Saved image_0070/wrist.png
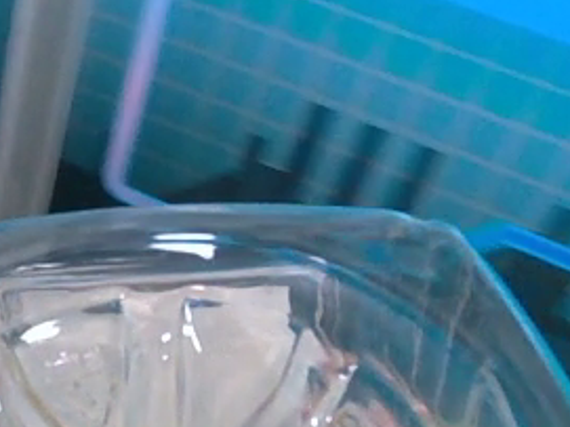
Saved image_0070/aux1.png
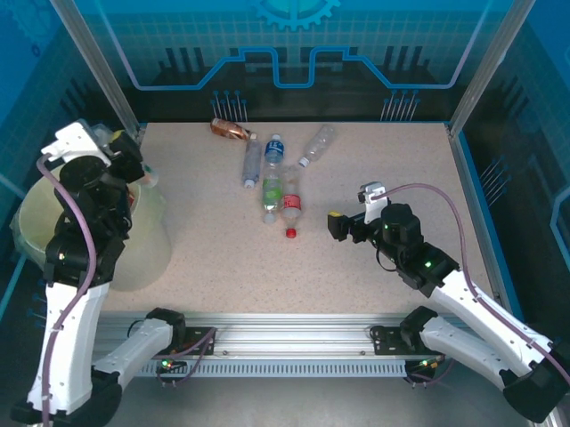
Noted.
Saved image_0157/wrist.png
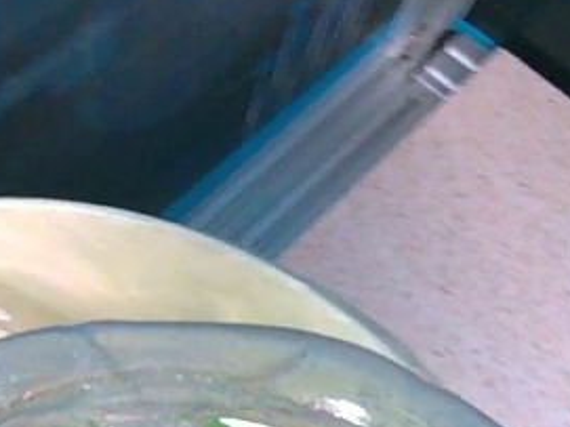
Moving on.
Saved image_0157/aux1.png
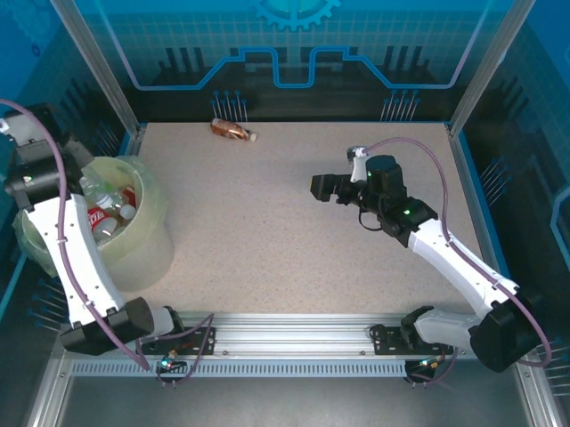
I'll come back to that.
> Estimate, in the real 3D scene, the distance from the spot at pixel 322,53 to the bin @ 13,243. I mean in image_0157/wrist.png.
Roughly 403 mm.
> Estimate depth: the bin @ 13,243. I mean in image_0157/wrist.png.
Roughly 223 mm.
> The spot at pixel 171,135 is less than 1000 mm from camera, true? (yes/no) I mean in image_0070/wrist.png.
Yes.
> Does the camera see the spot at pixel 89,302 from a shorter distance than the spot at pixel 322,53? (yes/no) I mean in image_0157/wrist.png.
Yes.
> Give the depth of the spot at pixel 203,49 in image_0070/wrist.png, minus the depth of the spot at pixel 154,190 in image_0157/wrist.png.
131 mm.
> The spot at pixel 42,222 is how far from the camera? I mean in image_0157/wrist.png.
Roughly 216 mm.
